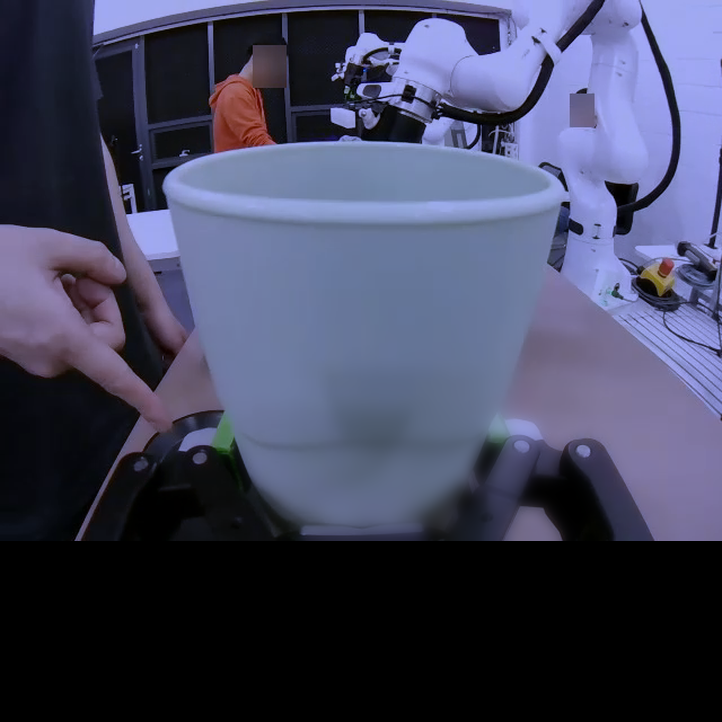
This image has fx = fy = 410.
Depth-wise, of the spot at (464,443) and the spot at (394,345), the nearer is the spot at (394,345).
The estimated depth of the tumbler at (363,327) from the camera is 6.1 centimeters.
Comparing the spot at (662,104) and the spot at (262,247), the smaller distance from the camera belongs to the spot at (262,247).
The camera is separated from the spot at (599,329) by 48.3 centimeters.
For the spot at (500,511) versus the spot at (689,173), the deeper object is the spot at (689,173).
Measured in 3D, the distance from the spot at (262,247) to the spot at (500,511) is 7.1 centimeters.
